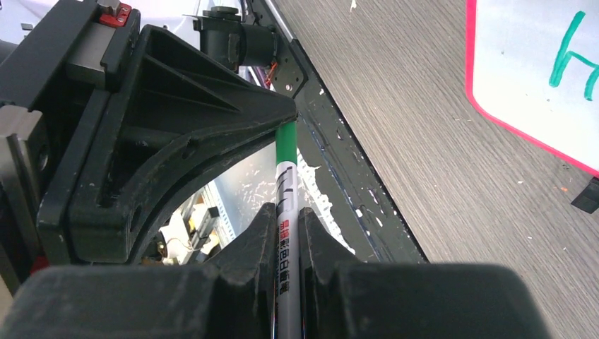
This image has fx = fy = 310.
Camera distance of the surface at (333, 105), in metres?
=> 0.426
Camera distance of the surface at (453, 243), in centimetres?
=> 32.2
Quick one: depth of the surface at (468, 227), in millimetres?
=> 306
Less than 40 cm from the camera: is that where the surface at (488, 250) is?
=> yes
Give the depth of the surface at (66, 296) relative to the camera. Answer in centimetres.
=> 3.2
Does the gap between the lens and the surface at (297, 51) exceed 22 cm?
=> yes
